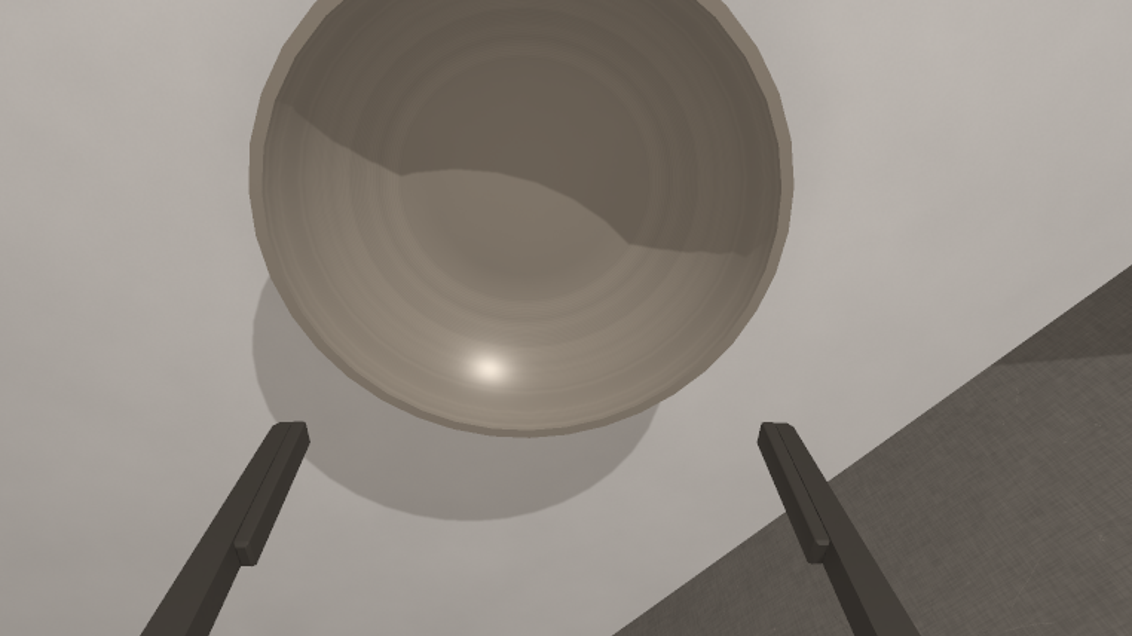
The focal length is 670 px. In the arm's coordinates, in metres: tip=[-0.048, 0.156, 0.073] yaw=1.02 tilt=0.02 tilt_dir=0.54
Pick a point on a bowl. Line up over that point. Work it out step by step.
Bowl: at (520, 201)
Spot straight below the gripper: (529, 203)
Error right in the image ≈ -0.003 m
Error up in the image ≈ 0.001 m
Image right, in the arm's axes = (cos(yaw), sin(yaw)) = (cos(1.02), sin(1.02)) = (0.523, 0.852)
Image up, in the arm's axes = (-sin(yaw), cos(yaw)) = (-0.852, 0.523)
Move = error right * image right + error up * image up = -0.003 * (0.523, 0.852) + 0.001 * (-0.852, 0.523) = (-0.002, -0.002) m
Target = tip + move = (-0.048, 0.156) + (-0.002, -0.002) = (-0.050, 0.154) m
Distance to move = sqrt((-0.002)^2 + (-0.002)^2) = 0.003 m
Lined up before the move (within 0.02 m)? 0.003 < 0.02, so yes
